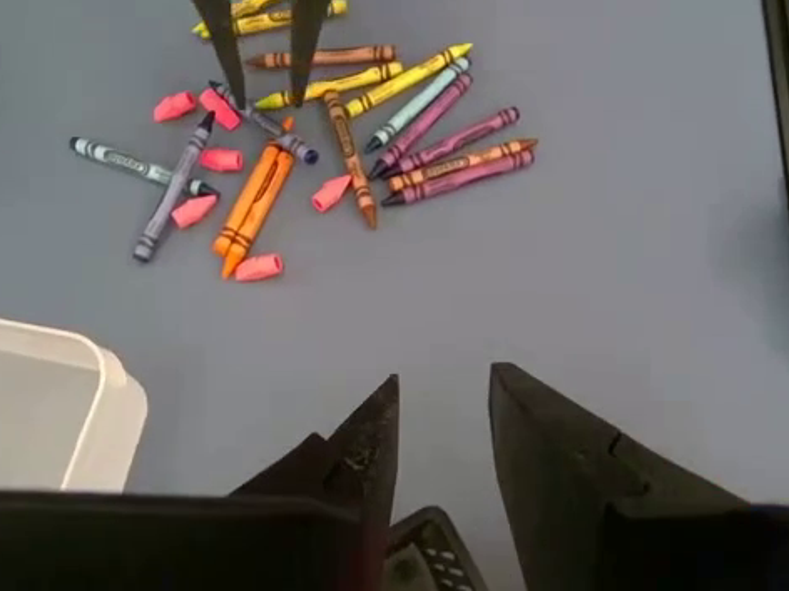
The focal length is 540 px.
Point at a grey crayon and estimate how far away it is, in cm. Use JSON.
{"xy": [199, 139], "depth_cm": 29.3}
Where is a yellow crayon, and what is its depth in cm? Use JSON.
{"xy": [427, 70], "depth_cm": 32.6}
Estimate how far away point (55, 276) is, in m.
0.288
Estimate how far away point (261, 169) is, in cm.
30.3
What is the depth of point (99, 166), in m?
0.309
